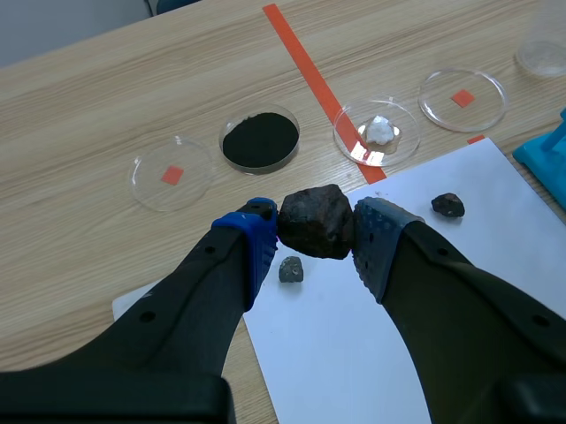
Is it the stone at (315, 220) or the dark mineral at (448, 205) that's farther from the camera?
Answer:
The dark mineral.
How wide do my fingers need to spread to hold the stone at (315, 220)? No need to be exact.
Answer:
~3 centimeters.
